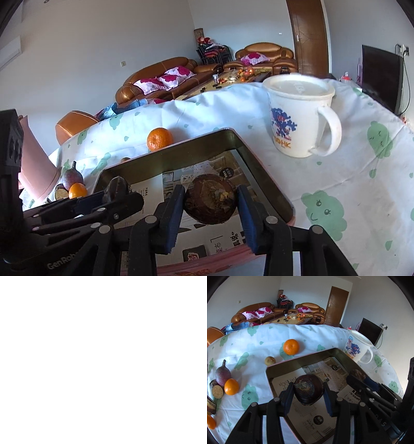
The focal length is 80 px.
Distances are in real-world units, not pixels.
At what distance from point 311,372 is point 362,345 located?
0.18 meters

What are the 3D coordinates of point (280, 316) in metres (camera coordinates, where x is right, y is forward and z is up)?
(-0.698, 1.644, 1.202)

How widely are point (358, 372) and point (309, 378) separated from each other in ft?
0.31

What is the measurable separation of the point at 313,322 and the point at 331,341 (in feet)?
9.72

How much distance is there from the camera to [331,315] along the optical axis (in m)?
3.42

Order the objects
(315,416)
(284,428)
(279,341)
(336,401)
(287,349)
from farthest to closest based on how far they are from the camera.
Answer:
(279,341) → (287,349) → (315,416) → (284,428) → (336,401)

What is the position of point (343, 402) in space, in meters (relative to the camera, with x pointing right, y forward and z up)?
(0.037, 0.069, -0.040)

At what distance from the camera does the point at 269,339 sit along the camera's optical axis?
0.721 feet

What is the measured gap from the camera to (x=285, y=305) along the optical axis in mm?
2800

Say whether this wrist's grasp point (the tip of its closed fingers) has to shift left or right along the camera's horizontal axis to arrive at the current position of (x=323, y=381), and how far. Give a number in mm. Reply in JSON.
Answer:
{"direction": "right", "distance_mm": 37}

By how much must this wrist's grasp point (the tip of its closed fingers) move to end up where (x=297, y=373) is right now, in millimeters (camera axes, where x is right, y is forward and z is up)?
(-25, 56, 13)

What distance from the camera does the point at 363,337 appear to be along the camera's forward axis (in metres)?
0.24

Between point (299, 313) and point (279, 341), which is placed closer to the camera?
point (279, 341)

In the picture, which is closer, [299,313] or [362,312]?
[362,312]

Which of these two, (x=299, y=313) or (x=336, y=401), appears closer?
(x=336, y=401)

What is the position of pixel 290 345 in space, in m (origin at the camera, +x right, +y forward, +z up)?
(-0.046, 0.207, 0.052)

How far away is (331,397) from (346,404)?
0.77 inches

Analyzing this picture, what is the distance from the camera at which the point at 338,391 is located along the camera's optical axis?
0.550 feet

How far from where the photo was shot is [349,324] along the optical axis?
2.60 metres

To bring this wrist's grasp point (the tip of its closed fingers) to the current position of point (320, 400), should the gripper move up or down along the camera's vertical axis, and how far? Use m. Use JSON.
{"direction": "down", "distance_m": 0.039}

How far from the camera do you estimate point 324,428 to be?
0.350 feet

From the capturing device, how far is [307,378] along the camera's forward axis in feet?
0.35

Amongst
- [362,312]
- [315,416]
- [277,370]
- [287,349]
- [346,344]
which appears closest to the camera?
[315,416]

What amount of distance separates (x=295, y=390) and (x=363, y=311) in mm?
2710

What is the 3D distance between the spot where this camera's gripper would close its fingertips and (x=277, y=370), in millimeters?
70

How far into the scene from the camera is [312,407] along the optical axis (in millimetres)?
136

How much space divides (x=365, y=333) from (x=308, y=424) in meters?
1.83
